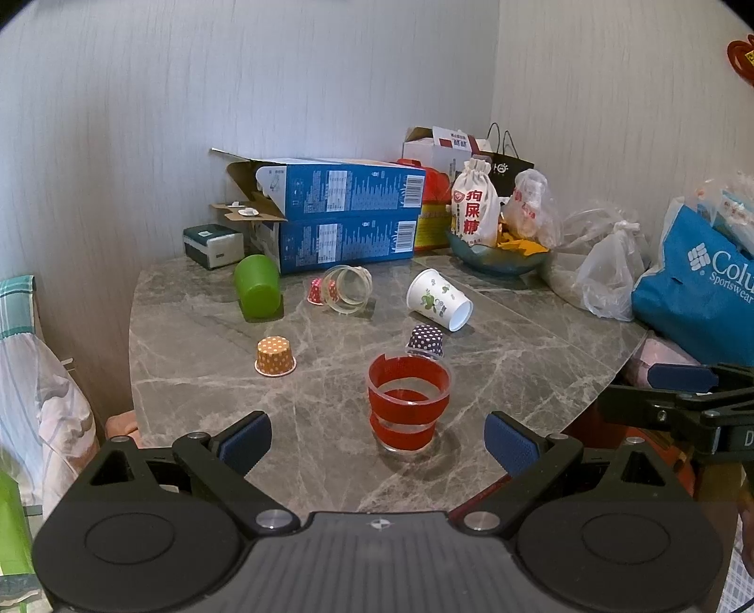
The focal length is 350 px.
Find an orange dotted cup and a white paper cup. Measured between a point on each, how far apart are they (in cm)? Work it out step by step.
Orange dotted cup: at (276, 360), depth ≈ 37.0 cm
White paper cup: at (430, 296), depth ≈ 48.3 cm
Offset across the image ≈ 20.0 cm
Depth offset = 48.3 - 37.0 = 11.3 cm
Total distance = √(offset across the image² + depth offset²) = √(20.0² + 11.3²) = 23.0 cm
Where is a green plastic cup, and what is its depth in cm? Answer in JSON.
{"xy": [255, 277], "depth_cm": 46.2}
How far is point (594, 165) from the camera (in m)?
0.799
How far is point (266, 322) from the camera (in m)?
0.474
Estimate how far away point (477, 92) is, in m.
0.945
